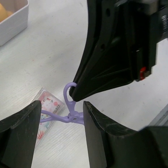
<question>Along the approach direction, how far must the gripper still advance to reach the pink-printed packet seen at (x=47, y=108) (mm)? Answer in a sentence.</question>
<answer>The approach-axis offset between the TCP and the pink-printed packet seen at (x=47, y=108) is 74 millimetres.</answer>
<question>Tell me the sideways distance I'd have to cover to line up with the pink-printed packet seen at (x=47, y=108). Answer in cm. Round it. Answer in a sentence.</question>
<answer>Centering the tool tip on the pink-printed packet seen at (x=47, y=108) calls for a sideways translation of 4 centimetres to the left.</answer>
